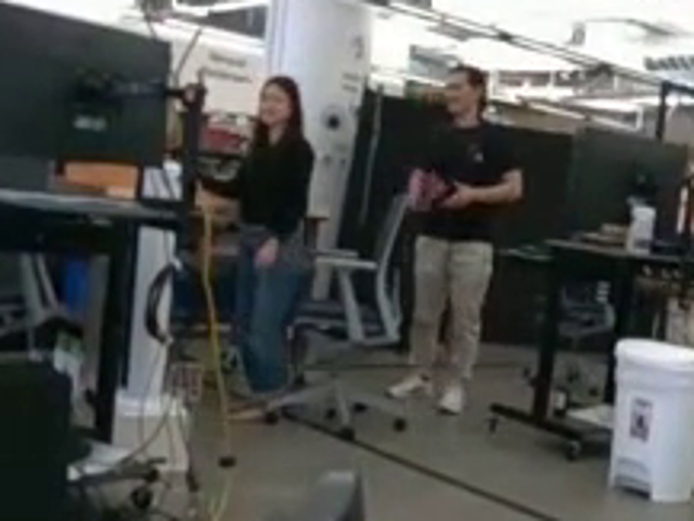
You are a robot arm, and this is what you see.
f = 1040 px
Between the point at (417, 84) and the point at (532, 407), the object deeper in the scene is the point at (417, 84).
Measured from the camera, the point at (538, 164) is 16.0 ft away.
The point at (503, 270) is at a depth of 17.4 ft.
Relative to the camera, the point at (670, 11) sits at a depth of 18.4 ft.
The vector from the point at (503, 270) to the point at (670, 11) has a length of 5.7 ft.
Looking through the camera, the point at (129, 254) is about 11.4 ft away.
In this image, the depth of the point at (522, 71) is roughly 18.8 ft.
